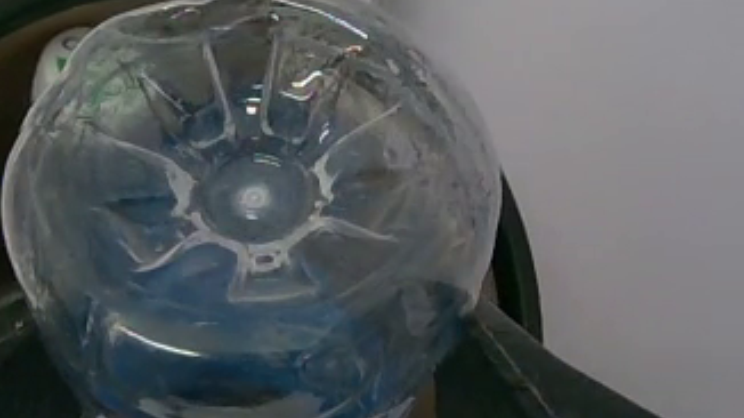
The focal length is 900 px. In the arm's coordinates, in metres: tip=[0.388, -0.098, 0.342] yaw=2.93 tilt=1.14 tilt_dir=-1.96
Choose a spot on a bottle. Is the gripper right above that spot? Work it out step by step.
Bottle: at (252, 195)
Going straight down, the gripper lands at: (258, 298)
Offset right in the picture ≈ -0.005 m
Offset up in the picture ≈ 0.014 m
Picture right, in the arm's axes = (cos(yaw), sin(yaw)) = (cos(2.93), sin(2.93)) = (-0.978, 0.210)
Picture up, in the arm's axes = (-sin(yaw), cos(yaw)) = (-0.210, -0.978)
Move = offset right × picture right + offset up × picture up = -0.005 × (-0.978, 0.210) + 0.014 × (-0.210, -0.978) = (0.002, -0.015) m
Target = tip + move = (0.388, -0.098) + (0.002, -0.015) = (0.390, -0.113) m
Length of the move = √(0.002² + (-0.015)²) = 0.015 m
Lined up (within 0.02 m)? 0.015 < 0.02, so yes
